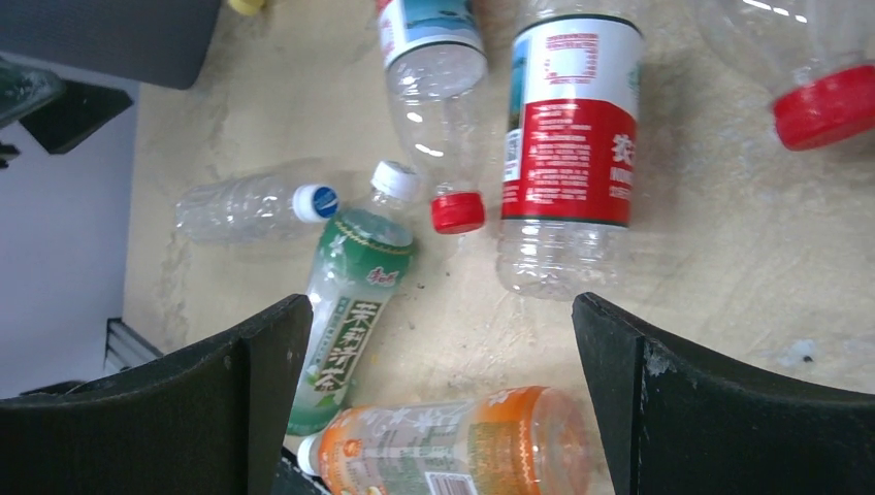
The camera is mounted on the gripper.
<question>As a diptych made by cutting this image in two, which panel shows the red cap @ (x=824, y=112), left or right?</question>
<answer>right</answer>
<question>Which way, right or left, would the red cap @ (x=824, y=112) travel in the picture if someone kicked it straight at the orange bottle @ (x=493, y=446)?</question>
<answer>left</answer>
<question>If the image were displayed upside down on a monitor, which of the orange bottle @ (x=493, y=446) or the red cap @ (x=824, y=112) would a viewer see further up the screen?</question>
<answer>the orange bottle</answer>
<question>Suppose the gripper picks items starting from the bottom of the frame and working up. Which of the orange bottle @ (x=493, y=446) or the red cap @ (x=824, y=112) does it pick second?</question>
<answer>the red cap</answer>
